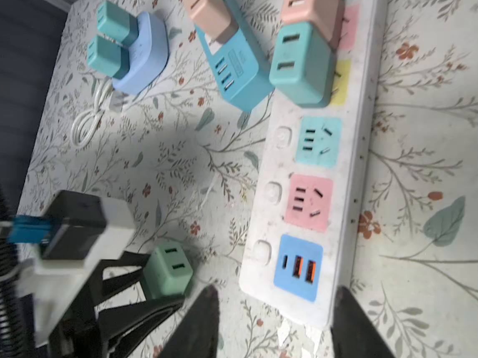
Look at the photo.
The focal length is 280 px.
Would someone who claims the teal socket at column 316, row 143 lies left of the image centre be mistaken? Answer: Yes
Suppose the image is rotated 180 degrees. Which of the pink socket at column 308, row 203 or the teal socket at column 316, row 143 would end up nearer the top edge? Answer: The pink socket
